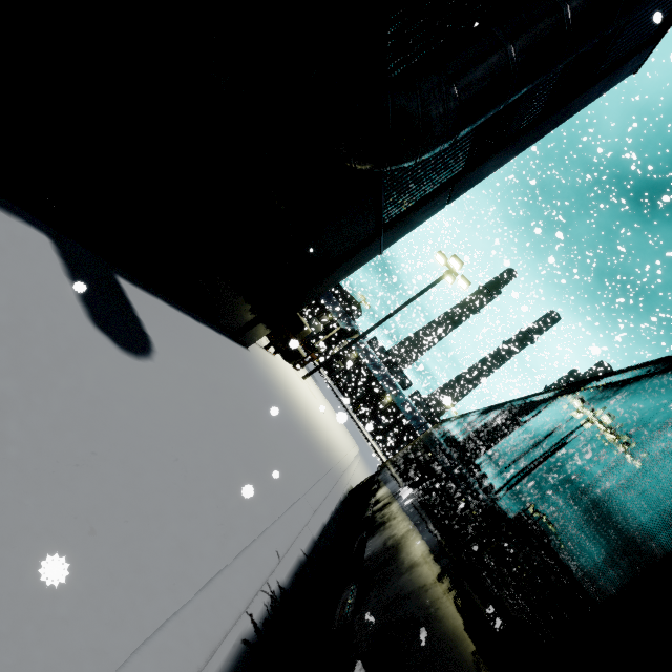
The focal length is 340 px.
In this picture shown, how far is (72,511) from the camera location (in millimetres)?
2064

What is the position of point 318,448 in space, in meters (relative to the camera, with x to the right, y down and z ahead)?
(-0.50, 3.28, 9.75)

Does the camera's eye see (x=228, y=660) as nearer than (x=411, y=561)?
No

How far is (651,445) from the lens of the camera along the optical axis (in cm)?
150

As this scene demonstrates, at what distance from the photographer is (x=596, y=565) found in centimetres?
108

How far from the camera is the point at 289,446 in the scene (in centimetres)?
719

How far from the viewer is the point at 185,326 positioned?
6172 millimetres

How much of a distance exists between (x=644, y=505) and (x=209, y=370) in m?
5.67

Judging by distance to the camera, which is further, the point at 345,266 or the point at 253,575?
the point at 345,266

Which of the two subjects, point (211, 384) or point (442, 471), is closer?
point (442, 471)

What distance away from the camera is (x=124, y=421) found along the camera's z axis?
2.99 m

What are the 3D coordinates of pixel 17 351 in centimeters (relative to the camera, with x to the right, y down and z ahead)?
(-234, 11, 247)

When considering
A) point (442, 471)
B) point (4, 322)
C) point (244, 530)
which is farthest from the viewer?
point (442, 471)

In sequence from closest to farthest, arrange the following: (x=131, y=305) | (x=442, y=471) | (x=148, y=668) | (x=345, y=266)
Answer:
1. (x=148, y=668)
2. (x=442, y=471)
3. (x=131, y=305)
4. (x=345, y=266)

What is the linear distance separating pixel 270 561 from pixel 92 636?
211 cm

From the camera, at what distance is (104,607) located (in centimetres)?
187

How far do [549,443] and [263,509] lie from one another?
3398mm

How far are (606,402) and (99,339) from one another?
4.50 m

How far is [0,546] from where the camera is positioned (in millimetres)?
1622

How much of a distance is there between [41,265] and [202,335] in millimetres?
3423

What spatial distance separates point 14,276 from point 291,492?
4547mm

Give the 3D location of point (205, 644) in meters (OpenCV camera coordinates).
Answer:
(-0.87, 2.06, 2.24)

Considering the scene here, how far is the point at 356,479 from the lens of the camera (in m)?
14.0
